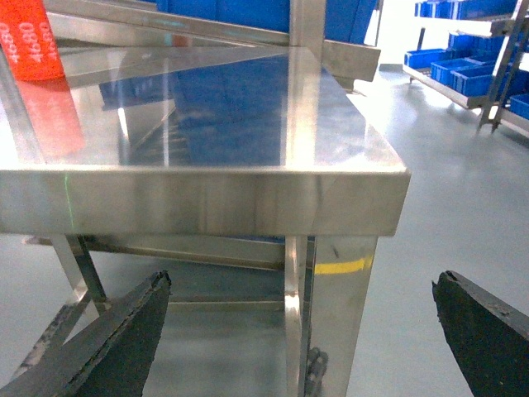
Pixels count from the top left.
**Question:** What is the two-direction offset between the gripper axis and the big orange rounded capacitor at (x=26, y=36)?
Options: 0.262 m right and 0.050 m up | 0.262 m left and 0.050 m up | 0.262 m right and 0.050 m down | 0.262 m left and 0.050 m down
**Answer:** 0.262 m left and 0.050 m up

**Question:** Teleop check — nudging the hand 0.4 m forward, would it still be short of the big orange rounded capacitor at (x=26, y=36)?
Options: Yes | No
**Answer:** No

